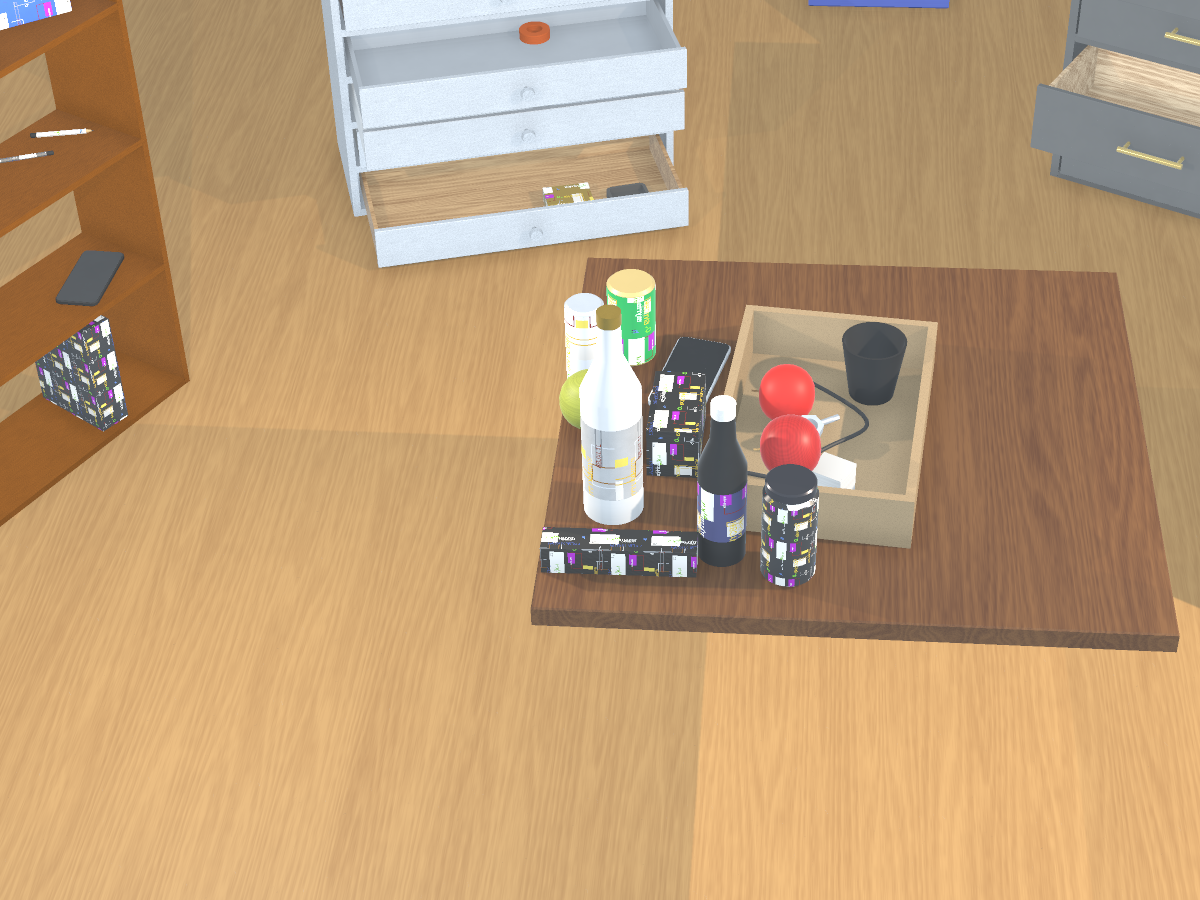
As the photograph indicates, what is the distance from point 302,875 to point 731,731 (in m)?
0.679

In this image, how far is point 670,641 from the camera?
345.3 centimetres

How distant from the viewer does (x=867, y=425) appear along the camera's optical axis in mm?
2864

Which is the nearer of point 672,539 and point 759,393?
point 672,539

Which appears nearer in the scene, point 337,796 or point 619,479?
point 619,479

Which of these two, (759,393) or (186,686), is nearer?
(759,393)

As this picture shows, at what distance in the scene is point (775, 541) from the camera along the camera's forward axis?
2.589m

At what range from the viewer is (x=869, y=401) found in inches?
114.16

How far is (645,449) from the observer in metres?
2.848

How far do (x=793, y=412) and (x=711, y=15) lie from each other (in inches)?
96.75

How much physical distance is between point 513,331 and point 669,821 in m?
1.255

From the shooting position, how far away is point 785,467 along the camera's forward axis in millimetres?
2583

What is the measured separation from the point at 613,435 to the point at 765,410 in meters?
0.287

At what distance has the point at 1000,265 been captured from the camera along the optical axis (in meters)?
4.253

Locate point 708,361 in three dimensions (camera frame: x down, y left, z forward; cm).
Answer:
(-12.1, -14.9, 298.2)

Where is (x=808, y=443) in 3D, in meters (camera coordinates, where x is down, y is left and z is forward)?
(-0.008, -0.255, 2.664)

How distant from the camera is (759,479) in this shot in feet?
9.154
